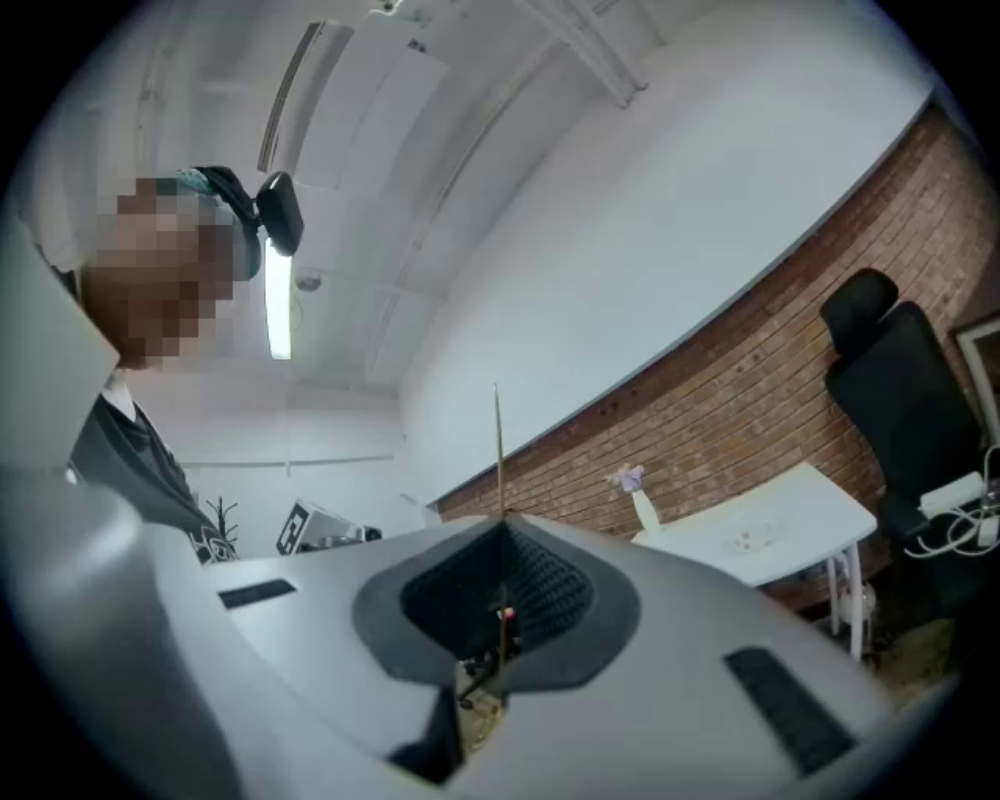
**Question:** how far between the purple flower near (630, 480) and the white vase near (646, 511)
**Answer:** About 16.9 cm

